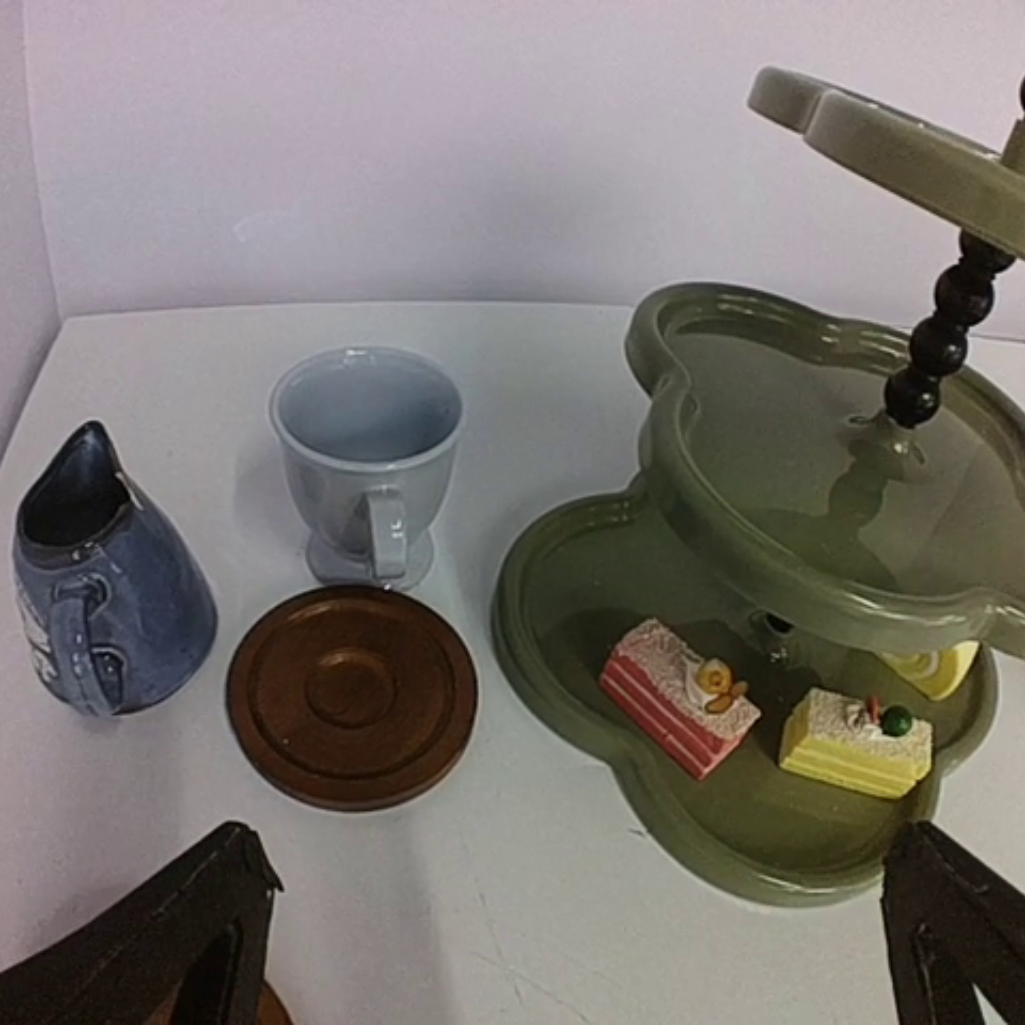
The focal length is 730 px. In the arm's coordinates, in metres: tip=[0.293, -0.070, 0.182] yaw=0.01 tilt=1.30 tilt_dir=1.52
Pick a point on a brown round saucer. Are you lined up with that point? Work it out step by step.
Brown round saucer: pixel (353, 692)
Going straight down, the gripper lands at: (477, 1022)
Gap right in the image: about -0.065 m
Gap up in the image: about 0.132 m
Image right, in the arm's axes = (cos(yaw), sin(yaw)) = (cos(0.01), sin(0.01)) = (1.000, 0.010)
Image up, in the arm's axes = (-sin(yaw), cos(yaw)) = (-0.010, 1.000)
Move = gap right * image right + gap up * image up = -0.065 * (1.000, 0.010) + 0.132 * (-0.010, 1.000) = (-0.066, 0.131) m
New position = tip + move = (0.293, -0.070) + (-0.066, 0.131) = (0.227, 0.061) m
Distance to move = sqrt((-0.066)^2 + 0.131^2) = 0.147 m
Lined up (within 0.02 m)? 0.147 >= 0.02, so no
